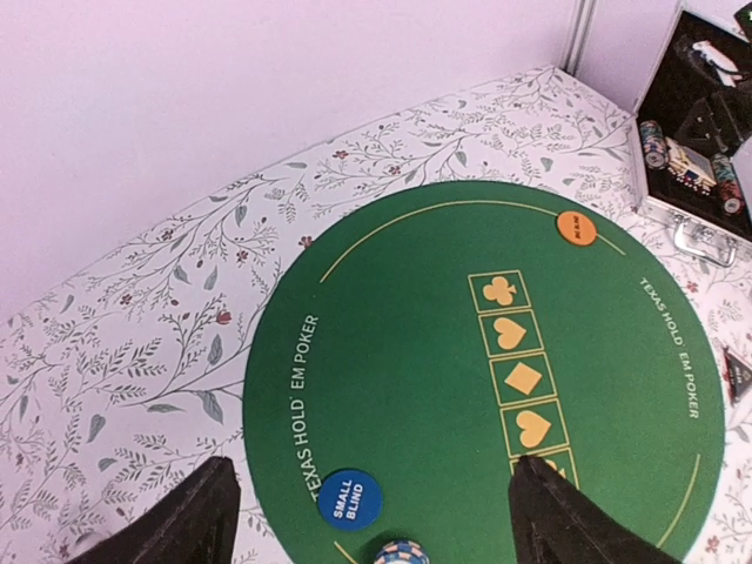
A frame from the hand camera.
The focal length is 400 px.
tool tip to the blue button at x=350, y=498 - 0.216 m.
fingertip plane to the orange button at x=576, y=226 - 0.340 m.
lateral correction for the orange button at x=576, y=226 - Right.
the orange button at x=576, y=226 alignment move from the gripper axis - 0.232 m to the right, 0.039 m down.
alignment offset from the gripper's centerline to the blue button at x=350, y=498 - 0.017 m to the left, 0.183 m down.
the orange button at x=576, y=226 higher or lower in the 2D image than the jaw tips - Higher.
